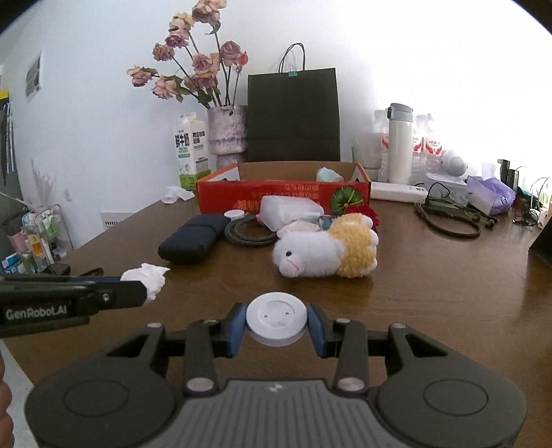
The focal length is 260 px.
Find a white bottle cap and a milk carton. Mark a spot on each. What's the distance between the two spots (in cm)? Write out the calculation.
White bottle cap: pixel (276, 316), depth ≈ 12.2 cm
Milk carton: pixel (190, 131), depth ≈ 64.3 cm
Offset in the image plane ≈ 43.8 cm
Depth offset = 64.3 - 12.2 = 52.1 cm
Total distance = sqrt(offset in the image plane^2 + depth offset^2) = sqrt(43.8^2 + 52.1^2) = 68.1 cm
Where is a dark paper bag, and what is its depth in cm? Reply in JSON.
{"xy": [292, 112], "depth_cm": 61.2}
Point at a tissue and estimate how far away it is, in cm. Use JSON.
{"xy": [150, 274], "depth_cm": 18.2}
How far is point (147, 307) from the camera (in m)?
0.262
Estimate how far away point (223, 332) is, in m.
0.097
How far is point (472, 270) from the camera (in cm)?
27.9
